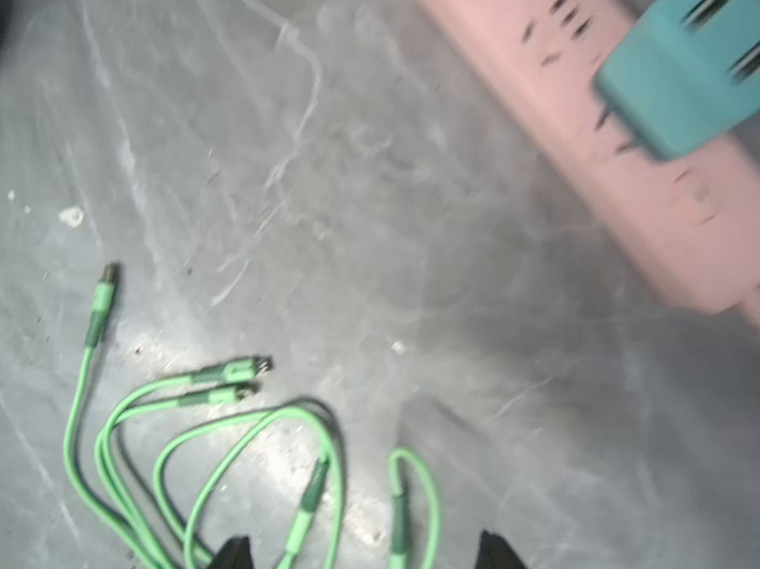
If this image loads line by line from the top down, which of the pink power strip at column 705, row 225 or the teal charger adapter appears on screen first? the teal charger adapter
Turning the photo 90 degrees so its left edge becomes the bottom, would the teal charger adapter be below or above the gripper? above
